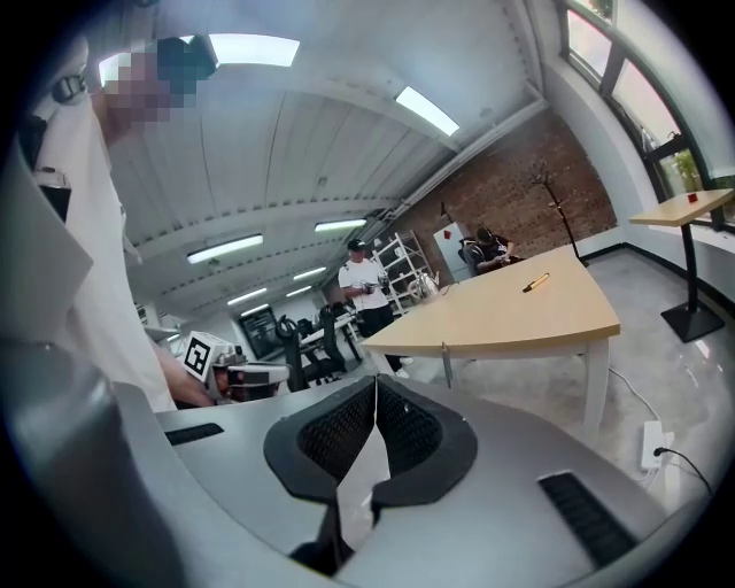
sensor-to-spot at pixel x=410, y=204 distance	11.9 feet
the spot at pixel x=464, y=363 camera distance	4.7 feet
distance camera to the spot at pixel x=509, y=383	3.0 feet
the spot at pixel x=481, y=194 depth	8.7 feet
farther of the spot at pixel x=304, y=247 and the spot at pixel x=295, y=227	the spot at pixel x=304, y=247
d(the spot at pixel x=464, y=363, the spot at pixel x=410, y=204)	11.3 feet
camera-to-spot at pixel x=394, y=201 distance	12.2 feet
